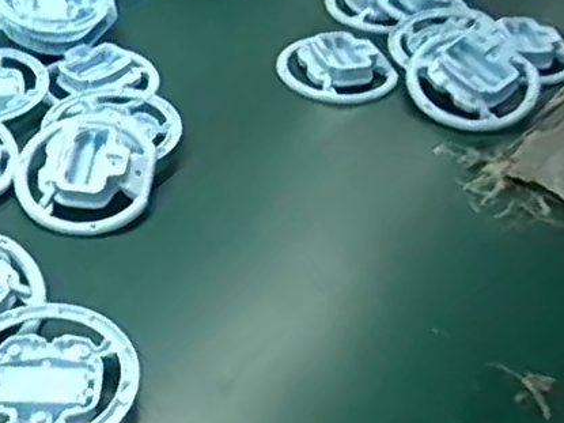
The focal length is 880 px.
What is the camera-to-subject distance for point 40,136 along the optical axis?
2.138 ft

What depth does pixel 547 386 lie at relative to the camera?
0.543m

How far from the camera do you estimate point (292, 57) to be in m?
0.812

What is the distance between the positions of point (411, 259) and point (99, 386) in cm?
24.1

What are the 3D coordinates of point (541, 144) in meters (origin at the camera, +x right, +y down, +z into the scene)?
(0.200, -0.052, 0.723)

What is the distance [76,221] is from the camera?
62.6 centimetres

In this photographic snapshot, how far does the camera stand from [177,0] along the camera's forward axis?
979 mm

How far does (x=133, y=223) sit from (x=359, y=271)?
163mm

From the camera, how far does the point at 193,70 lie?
99.8 centimetres

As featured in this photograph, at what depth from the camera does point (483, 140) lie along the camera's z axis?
0.739 m

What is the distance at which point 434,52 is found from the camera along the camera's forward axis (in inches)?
30.84

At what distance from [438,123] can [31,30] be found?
36.1cm

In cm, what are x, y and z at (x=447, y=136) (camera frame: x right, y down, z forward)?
(13.4, -6.2, 75.3)

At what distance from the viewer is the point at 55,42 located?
2.578 ft

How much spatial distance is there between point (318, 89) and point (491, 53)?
145 millimetres

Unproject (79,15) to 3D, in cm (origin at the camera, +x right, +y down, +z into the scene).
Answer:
(-18.2, -17.6, 77.1)
